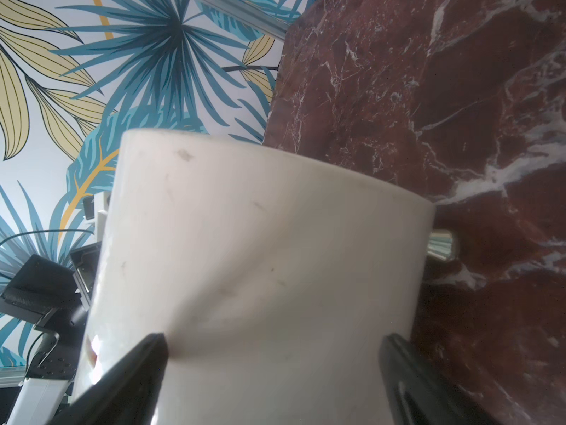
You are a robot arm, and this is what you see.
the spot at (x=509, y=23) camera distance:
19.0 centimetres
the spot at (x=123, y=113) camera depth:
57.8 centimetres
depth to the spot at (x=382, y=117):
29.2 centimetres
farther of the spot at (x=138, y=64) and the spot at (x=461, y=232):
The spot at (x=138, y=64)
3D dist the spot at (x=123, y=113) to the spot at (x=138, y=64):
11.8 centimetres
measured depth of the spot at (x=34, y=118):
51.0 centimetres
distance camera to the spot at (x=304, y=139):
45.4 centimetres
